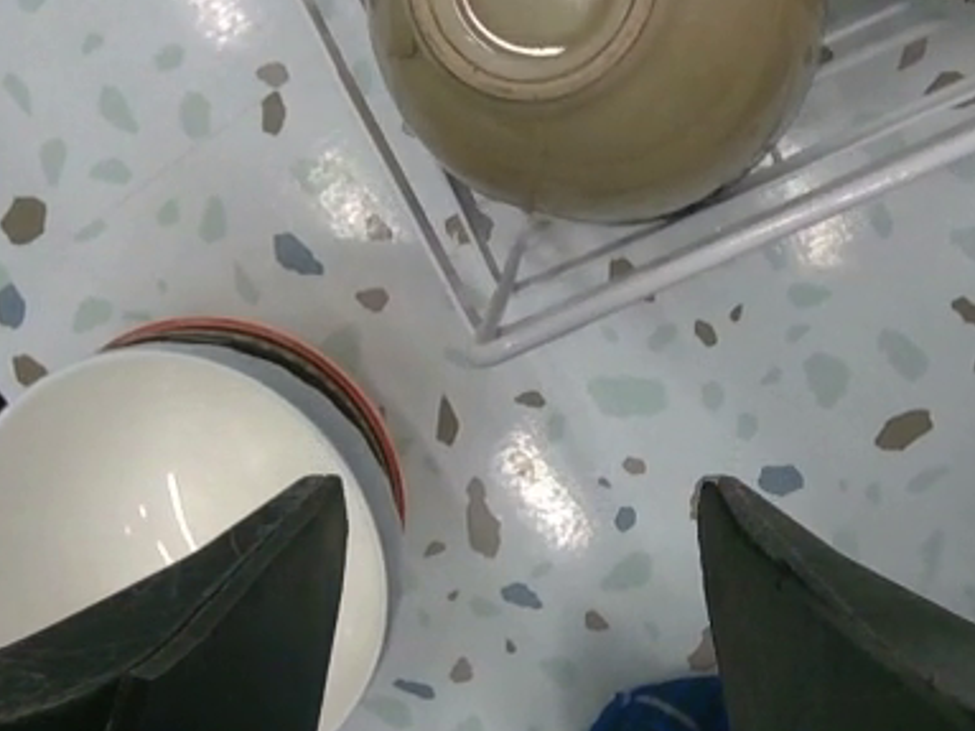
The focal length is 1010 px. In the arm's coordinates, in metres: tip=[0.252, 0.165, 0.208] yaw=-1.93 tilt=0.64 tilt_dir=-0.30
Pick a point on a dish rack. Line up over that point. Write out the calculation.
Dish rack: at (927, 82)
Going straight down, the gripper lands at: (547, 289)
Gap right in the picture ~ 0.122 m
Gap up in the picture ~ 0.068 m
Picture right, in the arm's axes = (cos(yaw), sin(yaw)) = (cos(-1.93), sin(-1.93)) = (-0.352, -0.936)
Picture up, in the arm's axes = (-sin(yaw), cos(yaw)) = (0.936, -0.352)
Move = gap right * picture right + gap up * picture up = 0.122 * (-0.352, -0.936) + 0.068 * (0.936, -0.352) = (0.021, -0.138) m
Target = tip + move = (0.252, 0.165) + (0.021, -0.138) = (0.273, 0.027) m
Length of the move = sqrt(0.021**2 + (-0.138)**2) = 0.140 m
Lined up already (within 0.02 m)? 0.140 >= 0.02, so no
